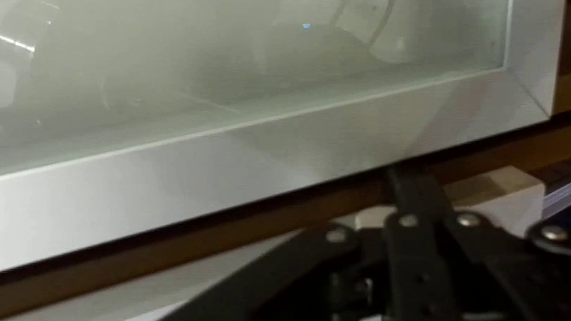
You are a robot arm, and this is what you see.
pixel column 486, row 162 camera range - 7.8 inches
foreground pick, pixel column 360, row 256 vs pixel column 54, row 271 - pixel column 360, row 256
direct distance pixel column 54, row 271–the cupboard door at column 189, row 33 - 3.0 inches
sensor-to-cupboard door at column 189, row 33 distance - 5.4 inches
